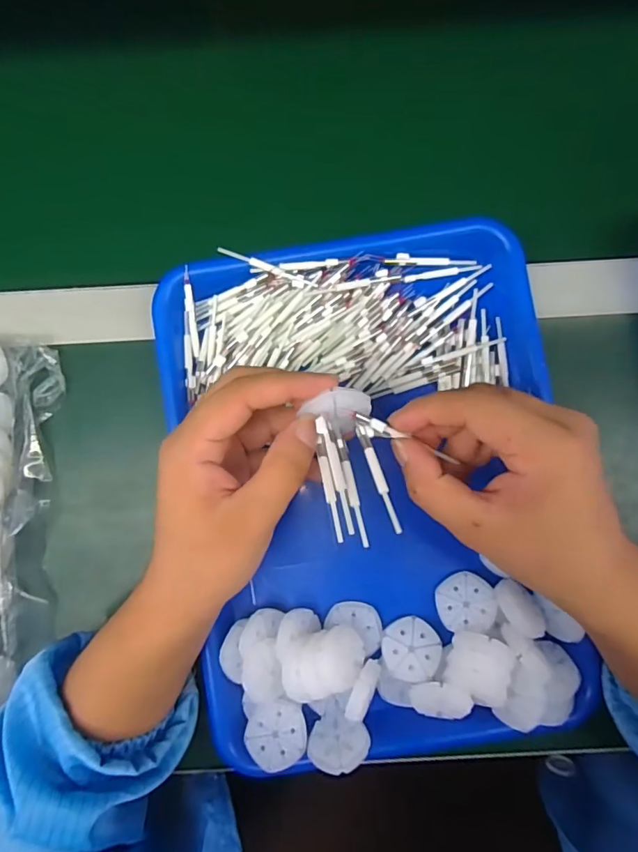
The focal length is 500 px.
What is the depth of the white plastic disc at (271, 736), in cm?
31.3
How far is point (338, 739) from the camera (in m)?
0.31
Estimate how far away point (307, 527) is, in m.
0.30
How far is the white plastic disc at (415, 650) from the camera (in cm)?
32.4
